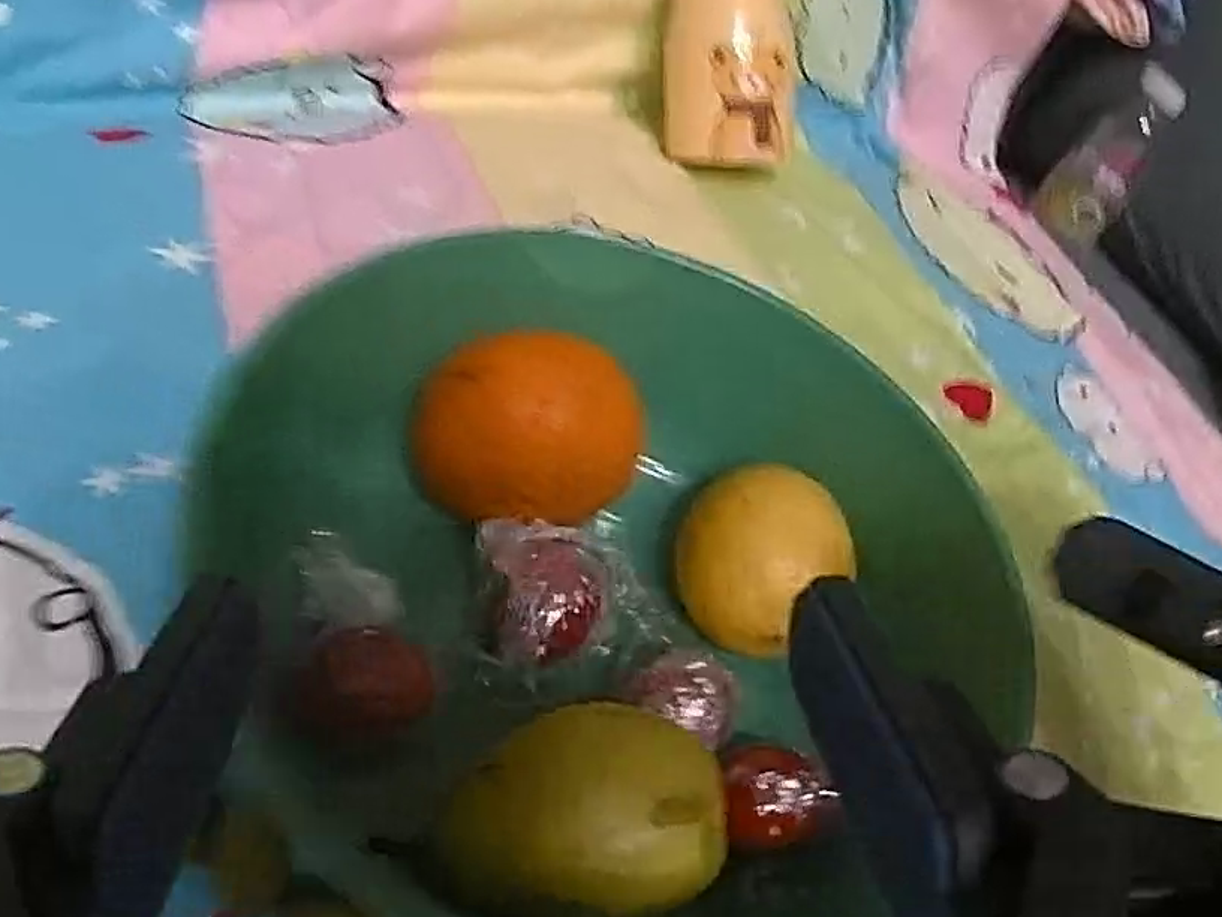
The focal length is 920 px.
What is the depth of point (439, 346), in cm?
26.0
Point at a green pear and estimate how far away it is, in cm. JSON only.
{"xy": [584, 808], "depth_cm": 17.0}
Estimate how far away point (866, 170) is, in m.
0.557
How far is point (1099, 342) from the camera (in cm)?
52.5
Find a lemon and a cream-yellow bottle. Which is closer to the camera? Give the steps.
Lemon: pixel (763, 556), depth: about 24.5 cm
Cream-yellow bottle: pixel (730, 33), depth: about 43.4 cm
Depths: 24.5 < 43.4
Answer: lemon
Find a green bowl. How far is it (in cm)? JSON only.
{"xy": [965, 573], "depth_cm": 22.9}
